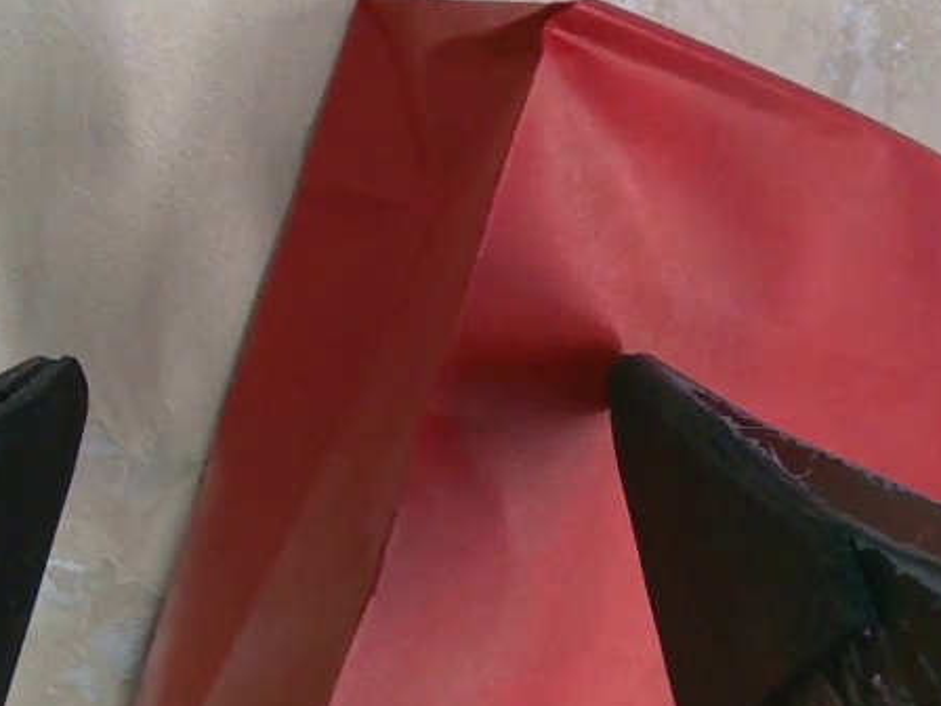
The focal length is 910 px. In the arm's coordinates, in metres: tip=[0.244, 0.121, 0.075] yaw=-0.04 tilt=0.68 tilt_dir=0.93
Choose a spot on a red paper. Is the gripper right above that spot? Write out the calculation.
Red paper: at (582, 194)
Spot straight below the gripper: (344, 369)
Gap right in the picture ≈ 0.031 m
Gap up in the picture ≈ 0.030 m
Picture right, in the arm's axes = (cos(yaw), sin(yaw)) = (cos(-0.04), sin(-0.04)) = (0.999, -0.040)
Picture up, in the arm's axes = (-sin(yaw), cos(yaw)) = (0.040, 0.999)
Move = gap right * picture right + gap up * picture up = 0.031 * (0.999, -0.040) + 0.030 * (0.040, 0.999) = (0.032, 0.029) m
Target = tip + move = (0.244, 0.121) + (0.032, 0.029) = (0.276, 0.150) m
Length of the move = sqrt(0.032^2 + 0.029^2) = 0.043 m
Lined up (within 0.02 m)? 0.043 >= 0.02, so no
